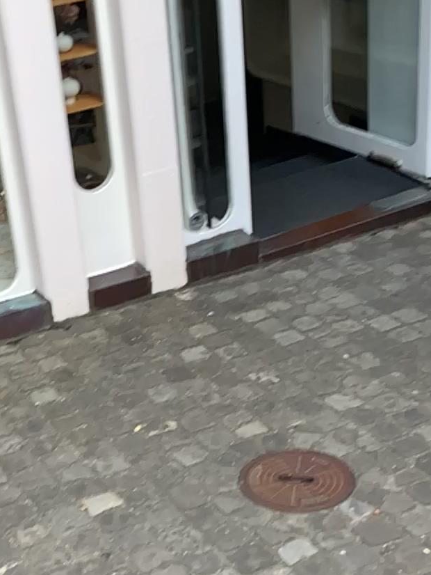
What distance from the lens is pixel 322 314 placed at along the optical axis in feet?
12.7

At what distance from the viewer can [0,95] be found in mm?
3511

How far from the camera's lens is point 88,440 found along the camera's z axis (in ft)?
10.4

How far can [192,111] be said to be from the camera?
4075mm

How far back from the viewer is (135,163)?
12.6 feet

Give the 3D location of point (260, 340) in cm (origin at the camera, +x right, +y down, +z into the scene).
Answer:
(15, 18, 371)

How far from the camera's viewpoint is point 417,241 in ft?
14.6

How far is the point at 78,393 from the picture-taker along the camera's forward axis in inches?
135

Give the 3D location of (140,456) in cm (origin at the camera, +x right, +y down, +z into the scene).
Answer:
(-21, 47, 308)

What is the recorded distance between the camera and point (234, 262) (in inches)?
168

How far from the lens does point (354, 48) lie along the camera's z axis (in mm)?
4911
